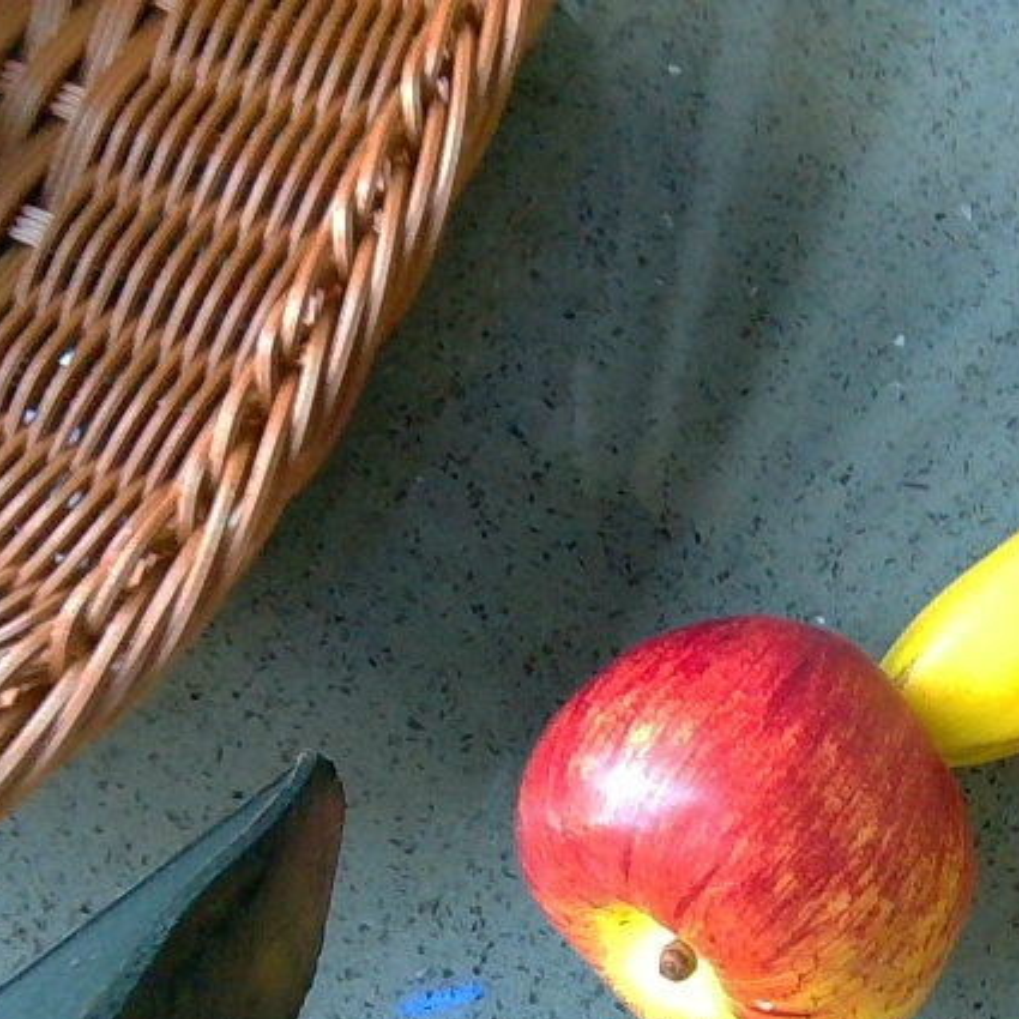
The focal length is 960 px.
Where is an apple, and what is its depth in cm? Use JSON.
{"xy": [744, 833], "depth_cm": 13.0}
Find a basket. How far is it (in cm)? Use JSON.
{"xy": [159, 214], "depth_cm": 20.7}
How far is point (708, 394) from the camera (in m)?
0.222
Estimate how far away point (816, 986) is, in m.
0.130
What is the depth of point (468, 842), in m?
0.203
